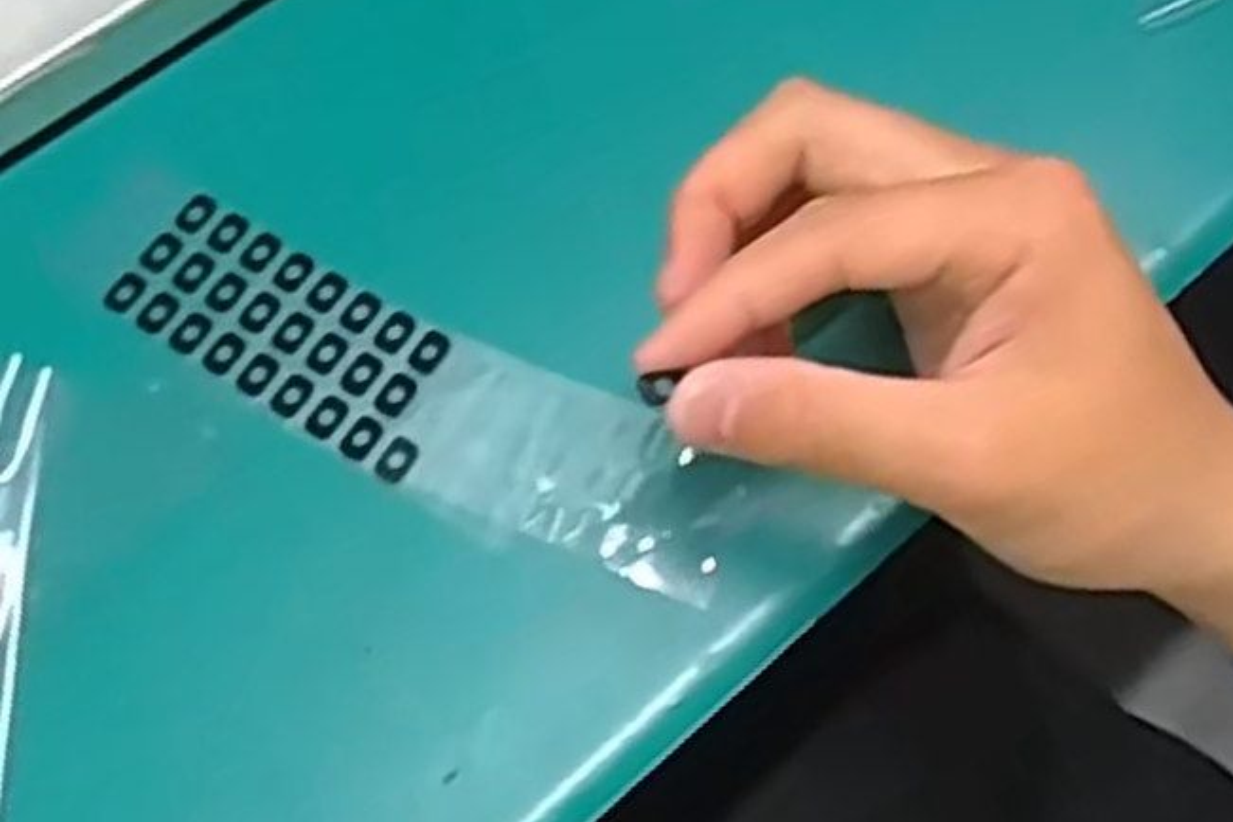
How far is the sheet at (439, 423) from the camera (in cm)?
34.5
